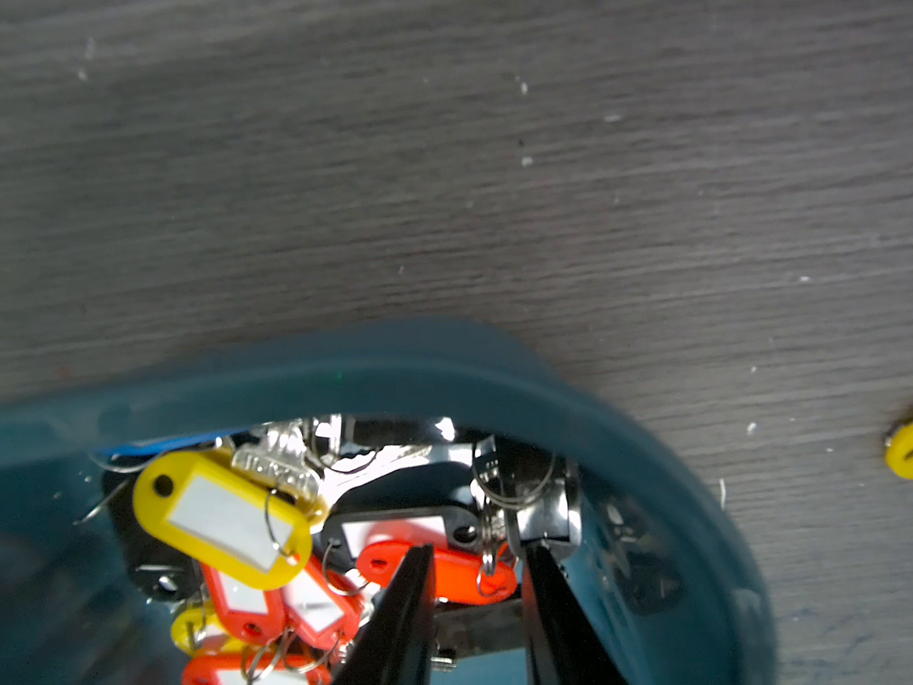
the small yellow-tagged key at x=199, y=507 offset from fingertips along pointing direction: 0.010 m
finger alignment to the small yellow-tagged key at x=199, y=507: 0.079 m to the left / 0.005 m up
